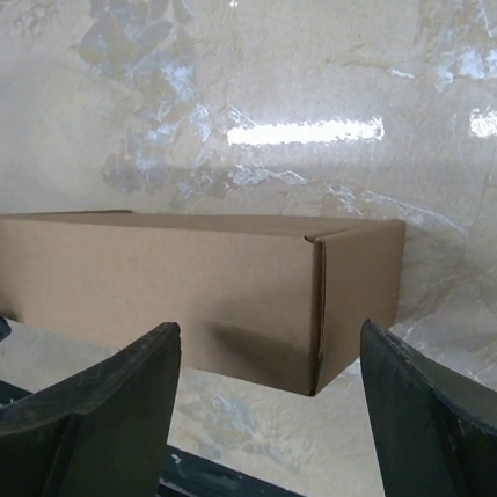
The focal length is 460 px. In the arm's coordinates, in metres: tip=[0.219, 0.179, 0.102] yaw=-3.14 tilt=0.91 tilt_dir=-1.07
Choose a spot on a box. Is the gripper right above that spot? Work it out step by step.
Box: at (269, 295)
Going straight down, the gripper lands at: (267, 331)
Offset right in the image ≈ 0.005 m
Offset up in the image ≈ 0.013 m
Image right, in the arm's axes = (cos(yaw), sin(yaw)) = (cos(-3.14), sin(-3.14)) = (-1.000, -0.002)
Image up, in the arm's axes = (-sin(yaw), cos(yaw)) = (0.002, -1.000)
Move = offset right × image right + offset up × image up = 0.005 × (-1.000, -0.002) + 0.013 × (0.002, -1.000) = (-0.005, -0.013) m
Target = tip + move = (0.219, 0.179) + (-0.005, -0.013) = (0.214, 0.166) m
Distance to move = √((-0.005)² + (-0.013)²) = 0.014 m
Lined up (within 0.02 m)? 0.014 < 0.02, so yes
